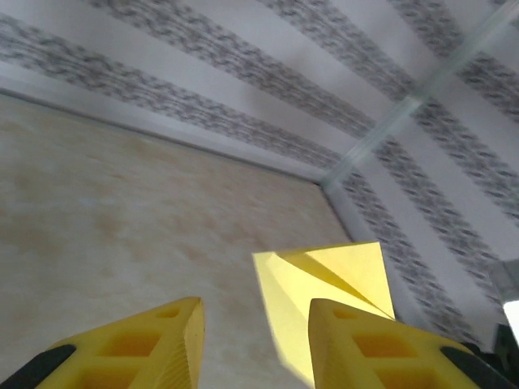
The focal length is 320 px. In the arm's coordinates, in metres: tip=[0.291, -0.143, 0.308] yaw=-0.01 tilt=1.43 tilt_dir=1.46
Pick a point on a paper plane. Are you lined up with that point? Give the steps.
Paper plane: at (324, 279)
Going straight down, the gripper lands: below the picture
Offset right in the picture ≈ 0.093 m
Offset up in the picture ≈ 0.088 m
Picture right, in the arm's axes = (cos(yaw), sin(yaw)) = (cos(-0.01), sin(-0.01)) = (1.000, -0.010)
Picture up, in the arm's axes = (-sin(yaw), cos(yaw)) = (0.010, 1.000)
Move = offset right × picture right + offset up × picture up = 0.093 × (1.000, -0.010) + 0.088 × (0.010, 1.000) = (0.094, 0.087) m
Target = tip + move = (0.291, -0.143) + (0.094, 0.087) = (0.385, -0.056) m
Length of the move = √(0.094² + 0.087²) = 0.128 m
Lined up (within 0.02 m)? 0.128 ≥ 0.02, so no
